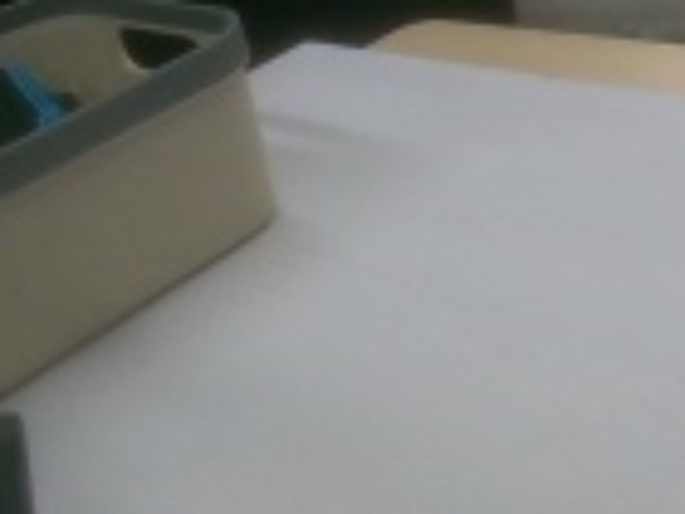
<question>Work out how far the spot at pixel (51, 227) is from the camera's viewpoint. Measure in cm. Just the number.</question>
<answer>41.7</answer>
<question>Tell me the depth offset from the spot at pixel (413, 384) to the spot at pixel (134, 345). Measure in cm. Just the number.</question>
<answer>6.8</answer>
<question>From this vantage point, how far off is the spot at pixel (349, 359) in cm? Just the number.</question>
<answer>38.8</answer>
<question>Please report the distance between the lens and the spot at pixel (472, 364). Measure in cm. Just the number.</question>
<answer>36.8</answer>
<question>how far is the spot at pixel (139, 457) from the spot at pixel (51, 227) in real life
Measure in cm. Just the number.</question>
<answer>10.1</answer>
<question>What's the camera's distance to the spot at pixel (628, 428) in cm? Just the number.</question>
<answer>32.0</answer>
